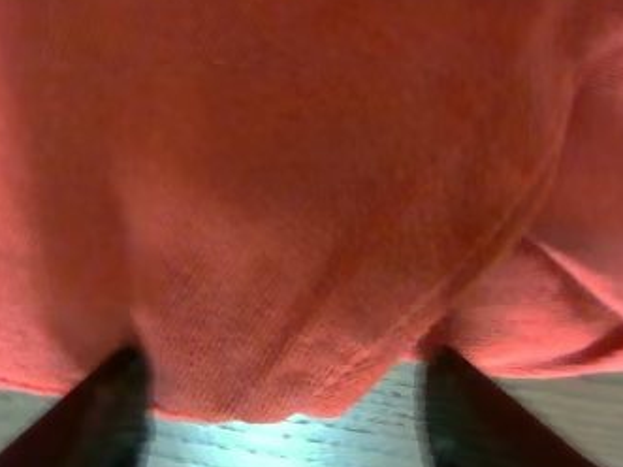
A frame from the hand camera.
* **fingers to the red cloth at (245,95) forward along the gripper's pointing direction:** 15 millimetres
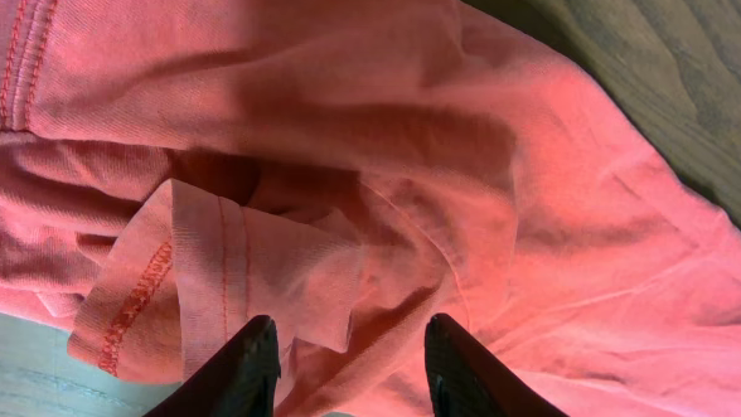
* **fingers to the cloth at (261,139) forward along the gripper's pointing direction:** 70 millimetres
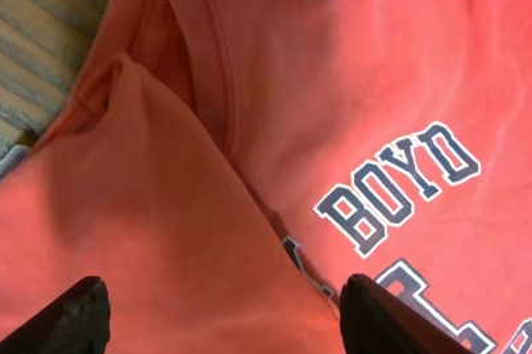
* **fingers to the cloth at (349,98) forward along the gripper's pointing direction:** 127 millimetres
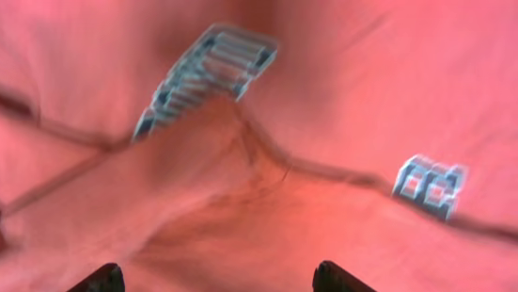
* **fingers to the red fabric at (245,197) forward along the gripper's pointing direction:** 104 millimetres
